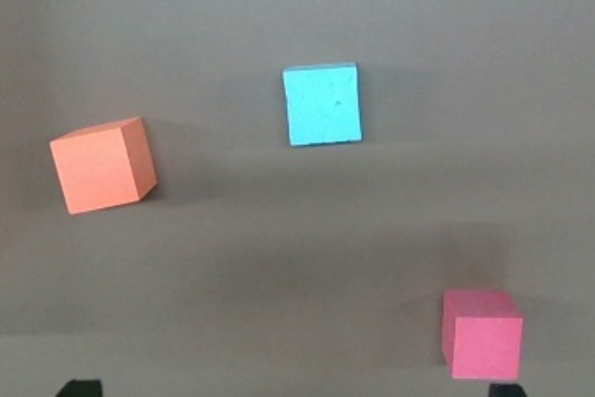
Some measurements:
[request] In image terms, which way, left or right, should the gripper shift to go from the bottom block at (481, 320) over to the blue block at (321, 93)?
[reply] left
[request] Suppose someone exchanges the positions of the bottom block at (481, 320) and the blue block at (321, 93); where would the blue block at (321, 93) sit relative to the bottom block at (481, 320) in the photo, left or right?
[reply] right
